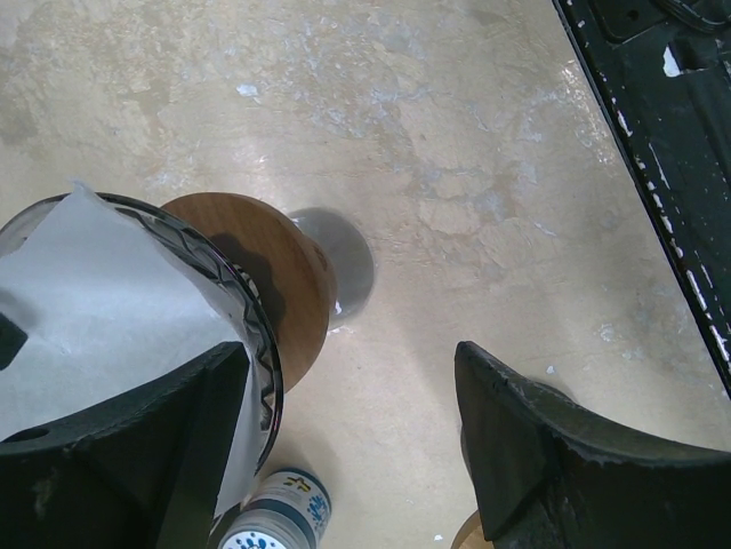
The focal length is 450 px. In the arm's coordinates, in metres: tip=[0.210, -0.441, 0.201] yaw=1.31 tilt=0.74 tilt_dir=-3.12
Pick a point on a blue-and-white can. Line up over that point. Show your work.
Blue-and-white can: pixel (288, 514)
Going straight down, the gripper lands at: (418, 281)
Offset right in the picture ≈ -0.085 m
Offset up in the picture ≈ -0.167 m
Picture right, in the arm's axes = (cos(yaw), sin(yaw)) = (cos(1.31), sin(1.31)) = (0.258, 0.966)
Picture up, in the arm's axes = (-sin(yaw), cos(yaw)) = (-0.966, 0.258)
Move = offset right × picture right + offset up × picture up = -0.085 × (0.258, 0.966) + (-0.167) × (-0.966, 0.258) = (0.139, -0.125) m
Goal = tip + move = (0.210, -0.441) + (0.139, -0.125) = (0.349, -0.566) m
Distance to move = √(0.139² + (-0.125)²) = 0.187 m
Lined up before the move (within 0.02 m)? 0.187 ≥ 0.02, so no
